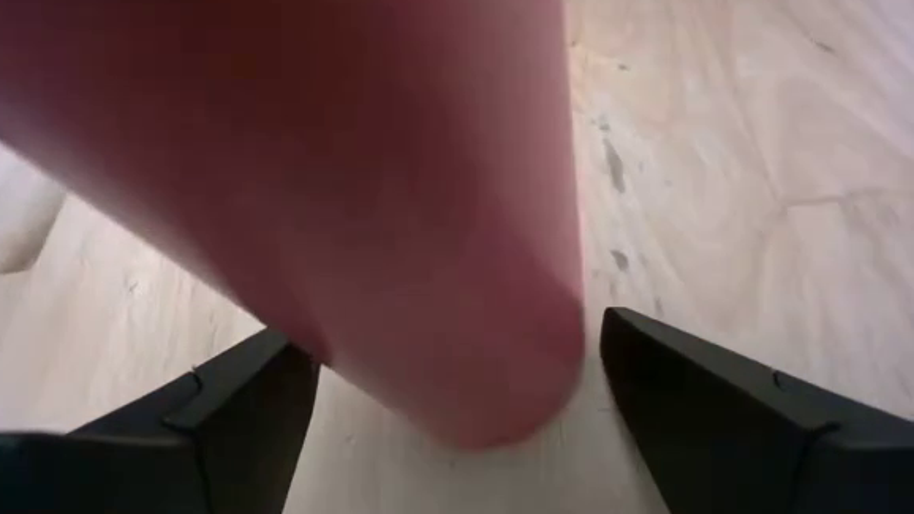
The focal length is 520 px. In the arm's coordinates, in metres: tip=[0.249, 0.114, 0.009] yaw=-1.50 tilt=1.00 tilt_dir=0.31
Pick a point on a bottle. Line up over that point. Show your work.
Bottle: pixel (361, 174)
Spot straight below the gripper: (478, 355)
Offset right in the image ≈ 0.008 m (measured parallel to the ground, though from here the point appears left of the landing spot)
Offset up in the image ≈ -0.015 m (measured parallel to the ground, though from here the point appears above the landing spot)
Image right, in the arm's axes = (cos(yaw), sin(yaw)) = (cos(-1.50), sin(-1.50)) = (0.071, -0.997)
Image up, in the arm's axes = (-sin(yaw), cos(yaw)) = (0.997, 0.071)
Move = offset right × image right + offset up × image up = 0.008 × (0.071, -0.997) + (-0.015) × (0.997, 0.071) = (-0.014, -0.009) m
Target = tip + move = (0.249, 0.114) + (-0.014, -0.009) = (0.235, 0.105) m
Distance to move = √((-0.014)² + (-0.009)²) = 0.017 m
Lined up before moving (within 0.02 m)? 0.017 < 0.02, so yes
